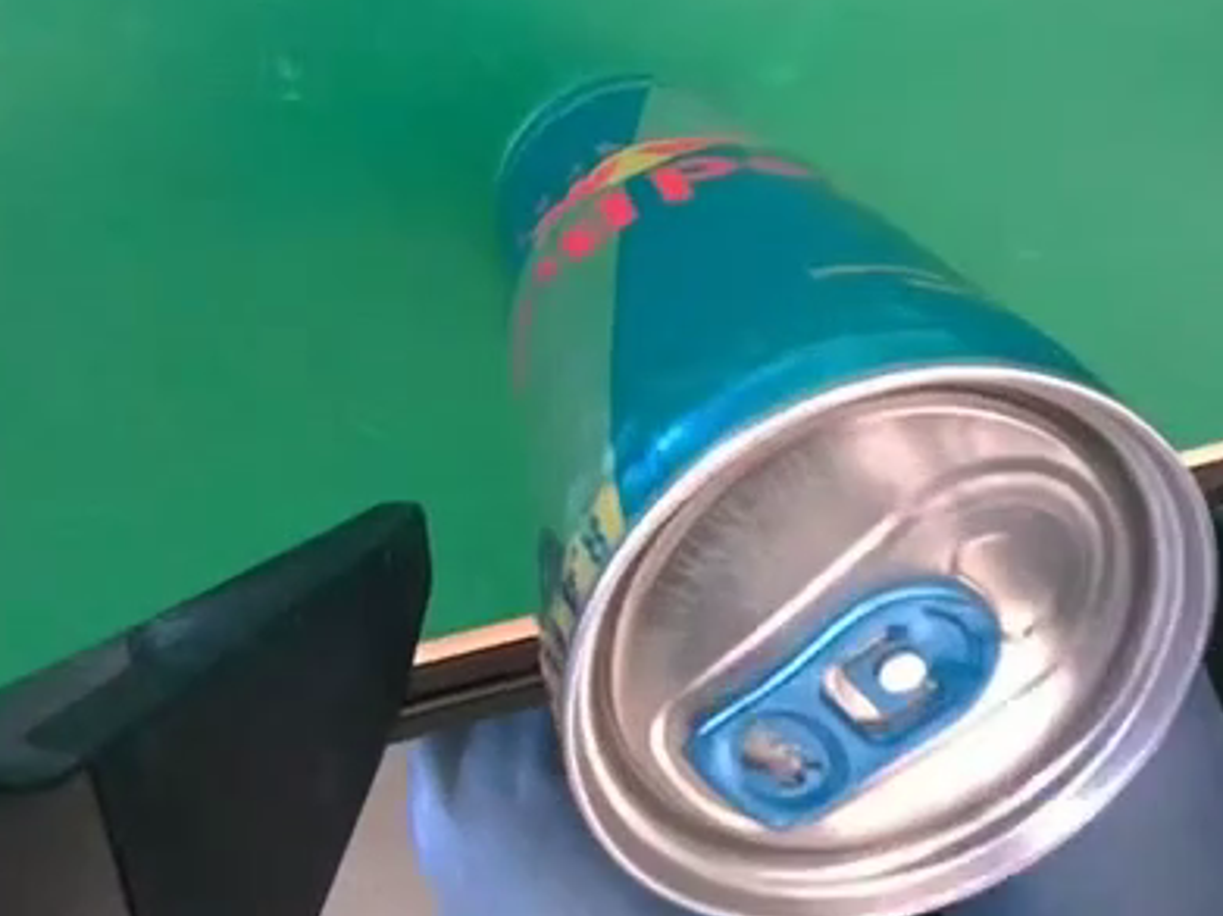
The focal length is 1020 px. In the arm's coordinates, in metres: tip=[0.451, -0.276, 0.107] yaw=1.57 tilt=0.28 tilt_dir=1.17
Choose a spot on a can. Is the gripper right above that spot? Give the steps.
Can: at (877, 536)
Going straight down, the gripper lands at: (809, 549)
Offset right in the image ≈ -0.001 m
Offset up in the image ≈ 0.015 m
Image right, in the arm's axes = (cos(yaw), sin(yaw)) = (cos(1.57), sin(1.57)) = (0.001, 1.000)
Image up, in the arm's axes = (-sin(yaw), cos(yaw)) = (-1.000, 0.001)
Move = offset right × image right + offset up × image up = -0.001 × (0.001, 1.000) + 0.015 × (-1.000, 0.001) = (-0.015, -0.001) m
Goal = tip + move = (0.451, -0.276) + (-0.015, -0.001) = (0.436, -0.277) m
Distance to move = √((-0.015)² + (-0.001)²) = 0.015 m
Lined up (within 0.02 m)? 0.015 < 0.02, so yes
